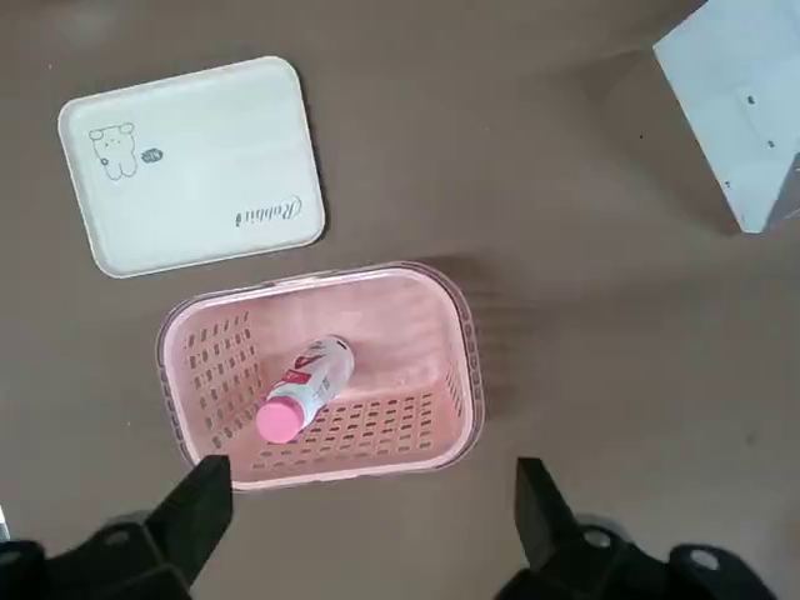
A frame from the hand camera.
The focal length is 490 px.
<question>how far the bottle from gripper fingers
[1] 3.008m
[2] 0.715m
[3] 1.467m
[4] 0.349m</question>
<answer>4</answer>
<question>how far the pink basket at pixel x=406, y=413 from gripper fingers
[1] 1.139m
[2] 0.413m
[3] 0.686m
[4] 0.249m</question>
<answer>2</answer>
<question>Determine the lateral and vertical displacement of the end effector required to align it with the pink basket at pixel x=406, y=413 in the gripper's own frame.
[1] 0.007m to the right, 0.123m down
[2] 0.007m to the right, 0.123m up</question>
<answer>1</answer>
